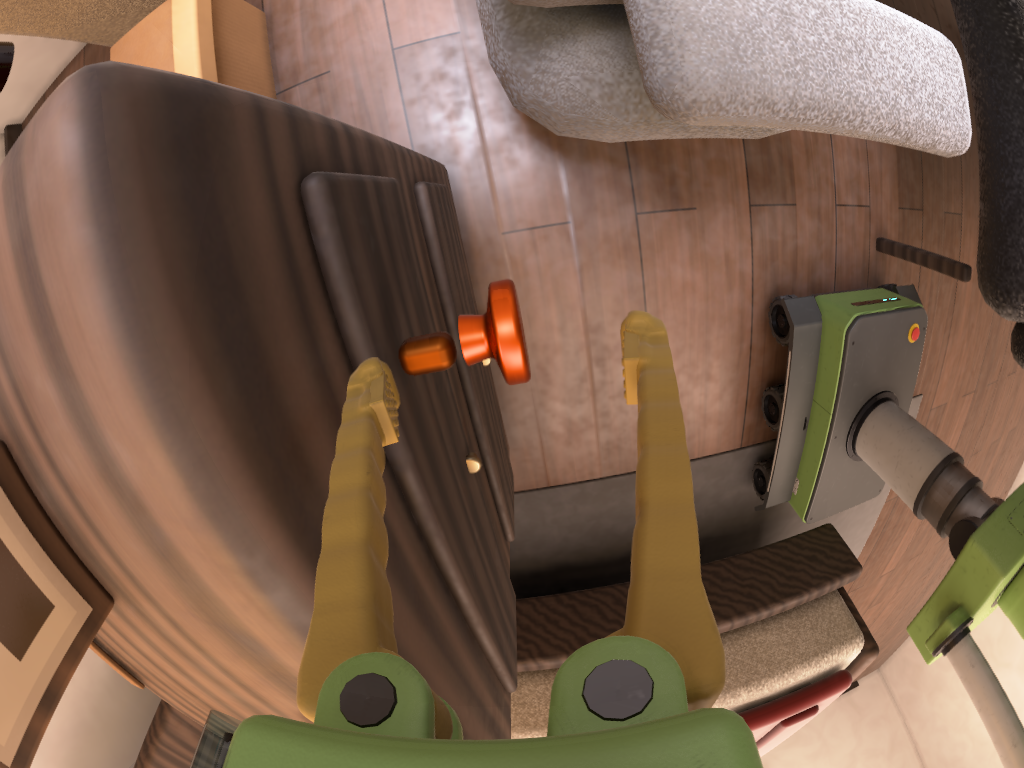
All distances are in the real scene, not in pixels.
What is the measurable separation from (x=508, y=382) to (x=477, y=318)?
0.04m

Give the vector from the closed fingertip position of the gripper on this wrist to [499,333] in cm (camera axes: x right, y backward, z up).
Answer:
(-0.4, -4.3, 1.6)

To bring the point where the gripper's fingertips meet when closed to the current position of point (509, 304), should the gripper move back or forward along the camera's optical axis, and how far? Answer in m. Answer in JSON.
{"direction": "forward", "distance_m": 0.045}

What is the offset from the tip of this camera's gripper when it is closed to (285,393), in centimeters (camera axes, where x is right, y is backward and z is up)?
(-9.4, 1.6, -1.4)

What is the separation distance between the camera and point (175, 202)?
0.10 metres

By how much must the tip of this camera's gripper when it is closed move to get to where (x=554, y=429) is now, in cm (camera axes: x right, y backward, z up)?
(10.6, -82.6, -12.2)

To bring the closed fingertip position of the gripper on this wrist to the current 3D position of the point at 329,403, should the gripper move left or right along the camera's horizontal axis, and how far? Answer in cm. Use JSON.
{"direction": "left", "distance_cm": 9.0}

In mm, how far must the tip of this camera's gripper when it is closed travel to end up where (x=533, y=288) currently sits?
700

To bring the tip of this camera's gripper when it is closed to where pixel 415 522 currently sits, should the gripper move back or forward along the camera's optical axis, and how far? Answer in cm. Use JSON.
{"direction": "forward", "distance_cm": 11.1}

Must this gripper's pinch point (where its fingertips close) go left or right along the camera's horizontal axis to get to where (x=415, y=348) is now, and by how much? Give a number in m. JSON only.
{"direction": "left", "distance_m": 0.053}

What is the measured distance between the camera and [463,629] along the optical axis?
334 mm

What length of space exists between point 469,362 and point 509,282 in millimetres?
53

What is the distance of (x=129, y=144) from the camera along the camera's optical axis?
2.81 inches

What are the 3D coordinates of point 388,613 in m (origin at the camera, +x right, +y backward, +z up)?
(-0.025, -0.072, -0.047)

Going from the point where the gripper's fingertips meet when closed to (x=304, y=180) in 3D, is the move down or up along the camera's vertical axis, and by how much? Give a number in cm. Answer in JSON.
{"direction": "up", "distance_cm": 9.7}

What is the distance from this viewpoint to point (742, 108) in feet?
0.91

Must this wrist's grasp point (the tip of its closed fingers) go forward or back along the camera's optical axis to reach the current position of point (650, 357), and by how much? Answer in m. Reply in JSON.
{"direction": "back", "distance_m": 0.043}

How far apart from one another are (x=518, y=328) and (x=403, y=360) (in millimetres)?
70

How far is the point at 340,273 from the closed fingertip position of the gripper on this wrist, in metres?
0.10

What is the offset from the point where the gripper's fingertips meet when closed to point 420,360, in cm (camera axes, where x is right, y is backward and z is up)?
(-5.0, -5.9, 0.3)
